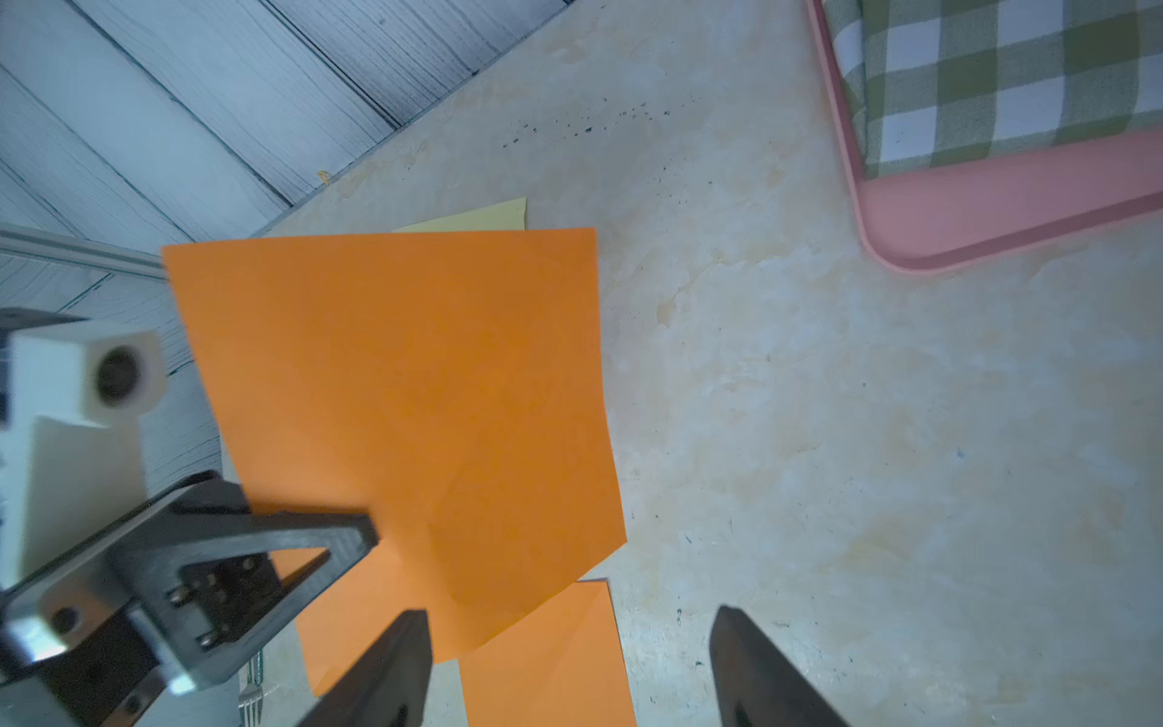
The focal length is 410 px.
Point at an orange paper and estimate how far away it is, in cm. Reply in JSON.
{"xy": [401, 359], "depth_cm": 15.8}
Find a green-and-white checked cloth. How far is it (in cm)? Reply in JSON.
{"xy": [987, 77], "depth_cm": 22.4}
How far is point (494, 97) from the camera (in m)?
0.408
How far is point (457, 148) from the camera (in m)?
0.431
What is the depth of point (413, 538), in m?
0.166
